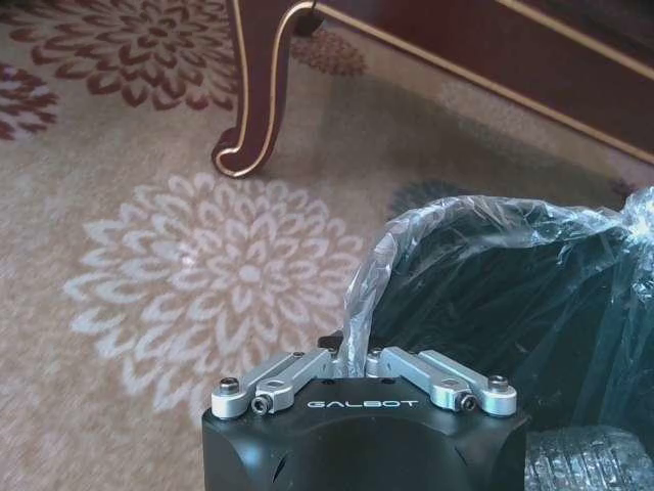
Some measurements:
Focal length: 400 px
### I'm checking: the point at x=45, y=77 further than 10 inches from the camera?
yes

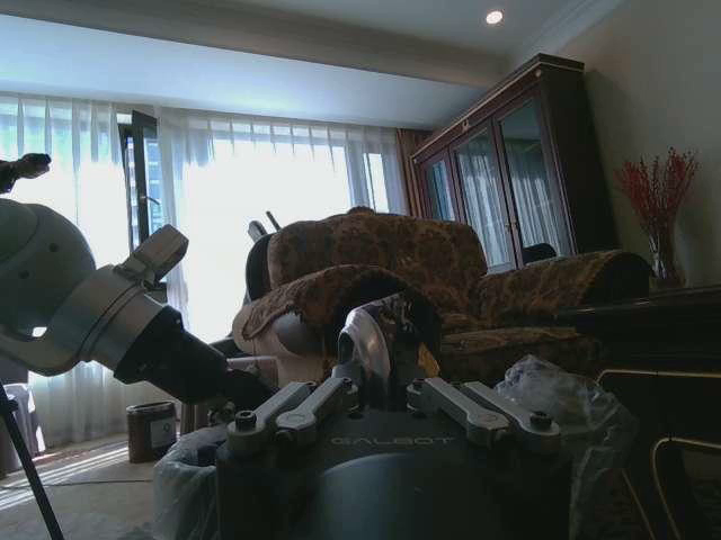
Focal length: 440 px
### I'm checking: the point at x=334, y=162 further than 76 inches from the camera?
yes

